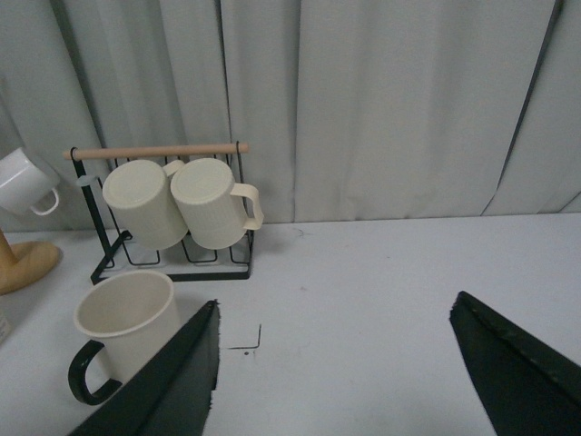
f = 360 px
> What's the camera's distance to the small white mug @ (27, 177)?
46.7 centimeters.
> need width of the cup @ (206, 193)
8.8 centimeters.
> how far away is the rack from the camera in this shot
52.7 centimeters.
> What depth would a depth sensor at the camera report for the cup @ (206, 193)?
41.2 centimeters.
